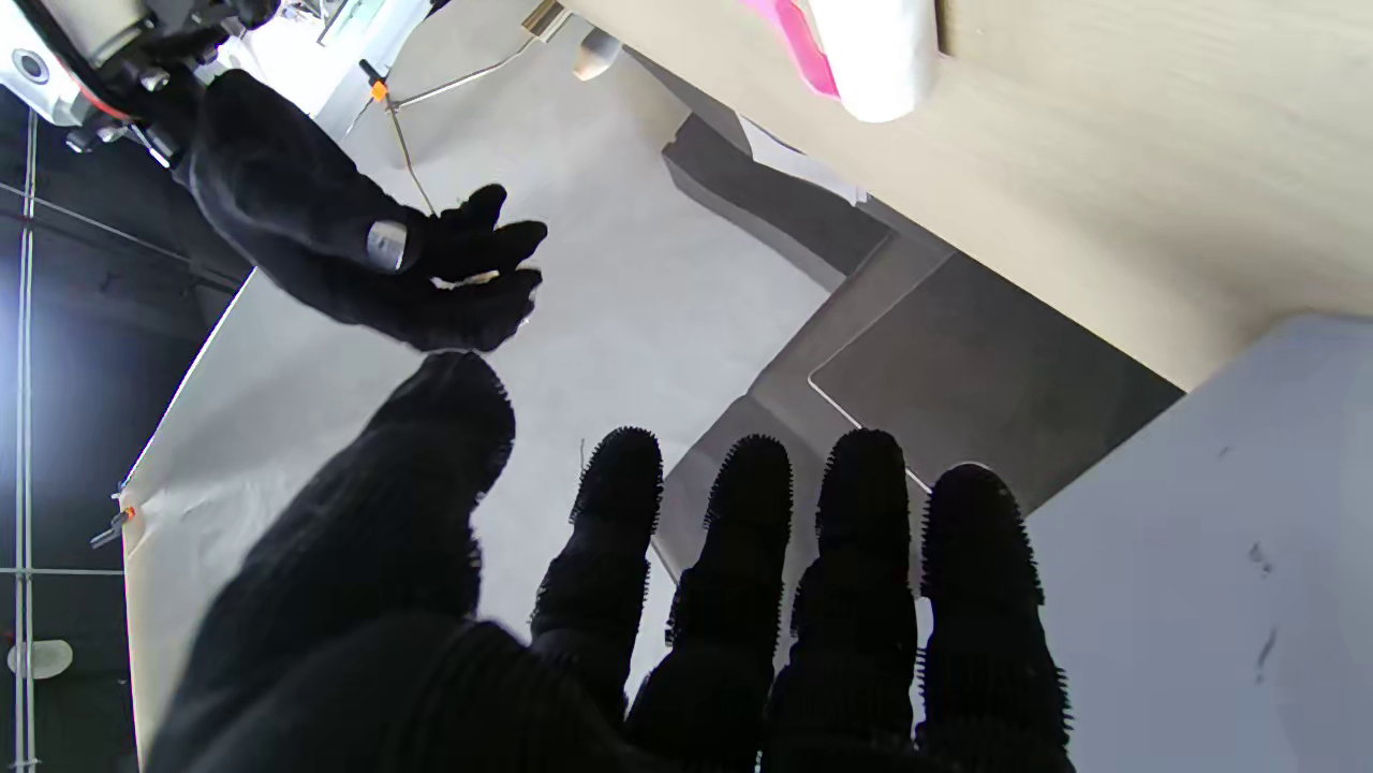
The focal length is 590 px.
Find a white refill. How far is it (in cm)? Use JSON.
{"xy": [880, 33], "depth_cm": 22.6}
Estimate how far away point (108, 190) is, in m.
3.725
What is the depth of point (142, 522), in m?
1.034
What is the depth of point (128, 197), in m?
3.844
